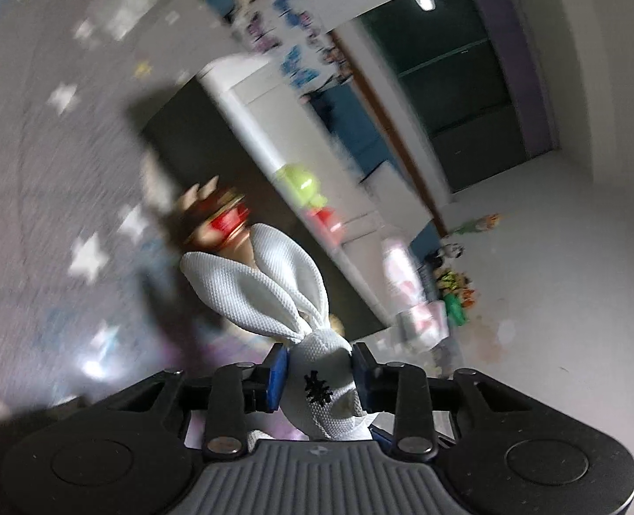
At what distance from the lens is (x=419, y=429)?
0.06 meters

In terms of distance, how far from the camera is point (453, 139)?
9.042 feet

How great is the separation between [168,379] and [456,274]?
8.857ft

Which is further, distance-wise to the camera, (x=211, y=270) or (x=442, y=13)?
(x=442, y=13)

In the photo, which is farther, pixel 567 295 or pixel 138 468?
pixel 567 295

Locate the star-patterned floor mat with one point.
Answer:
(55, 183)

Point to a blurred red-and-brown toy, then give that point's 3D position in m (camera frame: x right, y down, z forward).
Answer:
(221, 223), at (-0.059, -0.022, 0.197)

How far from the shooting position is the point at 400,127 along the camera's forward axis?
2.47m

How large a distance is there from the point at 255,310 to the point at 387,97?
2.55 m

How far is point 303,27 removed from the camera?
4.411 ft

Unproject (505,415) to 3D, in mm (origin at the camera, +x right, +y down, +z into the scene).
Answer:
(47, 38, 64)

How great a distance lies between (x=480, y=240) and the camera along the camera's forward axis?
8.591 feet

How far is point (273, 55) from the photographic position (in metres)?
1.33

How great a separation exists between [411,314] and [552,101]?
309.4cm

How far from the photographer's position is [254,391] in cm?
9.6

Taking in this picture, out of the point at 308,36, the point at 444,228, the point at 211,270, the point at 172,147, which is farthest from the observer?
the point at 444,228

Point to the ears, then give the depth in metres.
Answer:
(273, 284), 0.154 metres

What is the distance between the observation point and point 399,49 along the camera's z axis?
221.2cm

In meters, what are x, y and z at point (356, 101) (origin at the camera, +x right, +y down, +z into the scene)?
(0.232, -0.939, 1.798)

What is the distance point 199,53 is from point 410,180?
2.36m
